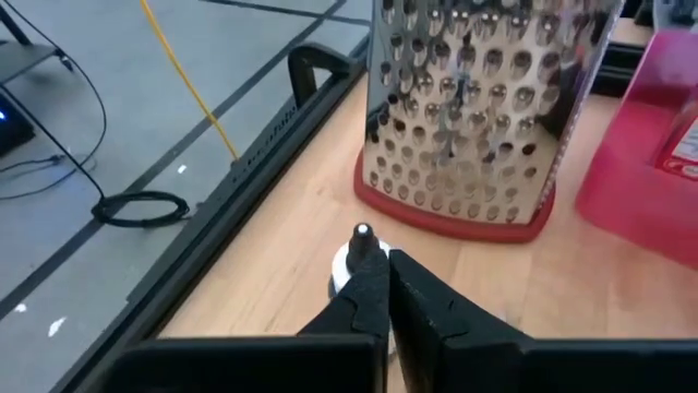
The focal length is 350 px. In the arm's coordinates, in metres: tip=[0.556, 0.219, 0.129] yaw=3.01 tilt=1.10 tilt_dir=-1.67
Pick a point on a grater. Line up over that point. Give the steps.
Grater: pixel (480, 109)
Going straight down, the gripper lands at: (384, 382)
Error right in the picture ~ 0.059 m
Error up in the picture ~ 0.104 m
Picture right, in the arm's axes = (cos(yaw), sin(yaw)) = (cos(3.01), sin(3.01)) = (-0.991, 0.131)
Picture up, in the arm's axes = (-sin(yaw), cos(yaw)) = (-0.131, -0.991)
Move = error right * picture right + error up * picture up = 0.059 * (-0.991, 0.131) + 0.104 * (-0.131, -0.991) = (-0.072, -0.095) m
Target = tip + move = (0.556, 0.219) + (-0.072, -0.095) = (0.484, 0.124) m
Distance to move = sqrt((-0.072)**2 + (-0.095)**2) = 0.119 m
Lined up before moving (within 0.02 m)? 0.119 >= 0.02, so no
